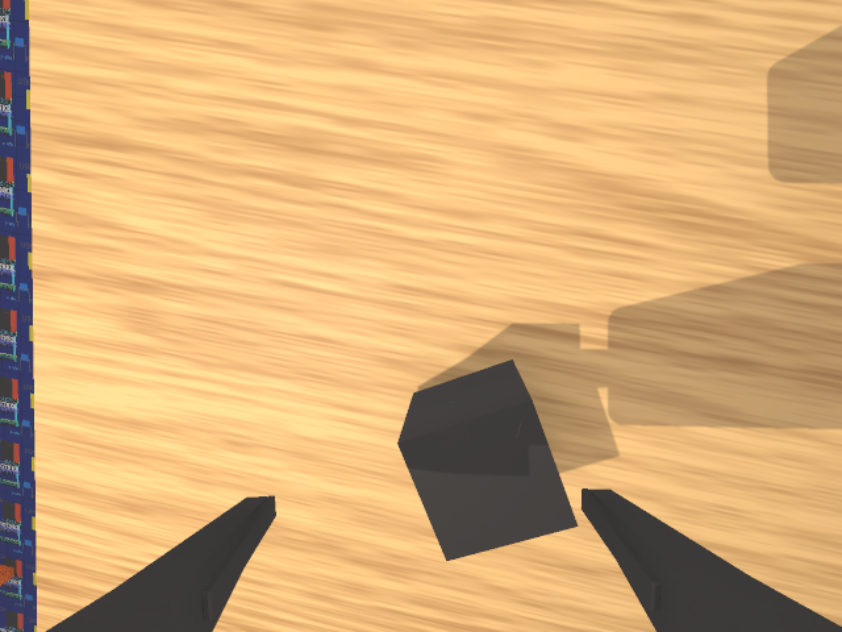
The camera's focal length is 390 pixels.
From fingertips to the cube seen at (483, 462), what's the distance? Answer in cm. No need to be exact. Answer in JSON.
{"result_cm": 3}

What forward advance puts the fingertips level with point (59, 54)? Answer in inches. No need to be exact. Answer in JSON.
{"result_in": 3}

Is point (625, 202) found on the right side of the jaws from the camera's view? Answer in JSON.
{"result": true}

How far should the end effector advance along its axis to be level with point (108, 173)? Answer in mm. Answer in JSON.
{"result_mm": 79}

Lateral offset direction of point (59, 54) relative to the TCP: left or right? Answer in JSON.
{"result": "left"}

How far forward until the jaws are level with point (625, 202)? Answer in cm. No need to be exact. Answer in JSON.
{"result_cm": 6}

